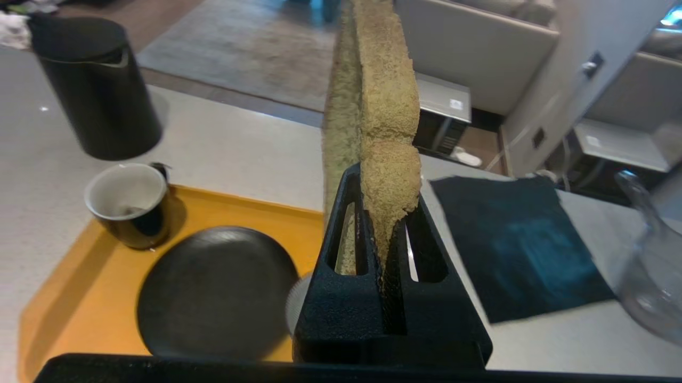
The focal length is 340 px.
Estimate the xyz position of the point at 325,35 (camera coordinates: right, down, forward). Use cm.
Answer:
(-13.5, -123.4, 264.1)

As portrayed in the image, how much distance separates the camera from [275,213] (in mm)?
561

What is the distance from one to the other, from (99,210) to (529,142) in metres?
1.852

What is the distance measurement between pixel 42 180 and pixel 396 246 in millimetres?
670

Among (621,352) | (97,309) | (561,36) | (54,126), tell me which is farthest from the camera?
(561,36)

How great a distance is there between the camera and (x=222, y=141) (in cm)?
64.7

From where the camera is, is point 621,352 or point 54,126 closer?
point 621,352

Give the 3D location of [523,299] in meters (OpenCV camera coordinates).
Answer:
(0.290, 0.171, 0.539)

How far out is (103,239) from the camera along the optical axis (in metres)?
0.470

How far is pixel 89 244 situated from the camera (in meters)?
0.457

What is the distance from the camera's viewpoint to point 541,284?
0.560 meters

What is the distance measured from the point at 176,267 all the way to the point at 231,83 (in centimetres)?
183.0

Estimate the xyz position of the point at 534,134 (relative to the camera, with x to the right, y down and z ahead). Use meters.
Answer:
(0.977, -0.300, 1.713)

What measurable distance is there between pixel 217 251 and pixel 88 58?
31.5 centimetres

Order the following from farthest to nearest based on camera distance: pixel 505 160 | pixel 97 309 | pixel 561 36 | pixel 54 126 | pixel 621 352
pixel 505 160, pixel 561 36, pixel 54 126, pixel 621 352, pixel 97 309

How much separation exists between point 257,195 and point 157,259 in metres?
0.179

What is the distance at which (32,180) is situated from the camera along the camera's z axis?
537 mm

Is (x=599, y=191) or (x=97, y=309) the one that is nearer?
(x=97, y=309)

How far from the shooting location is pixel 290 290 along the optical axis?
47.1 cm

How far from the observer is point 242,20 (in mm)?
2587

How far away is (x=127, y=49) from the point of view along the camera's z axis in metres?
0.487

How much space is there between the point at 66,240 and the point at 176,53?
204.5cm

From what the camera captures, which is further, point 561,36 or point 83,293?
point 561,36
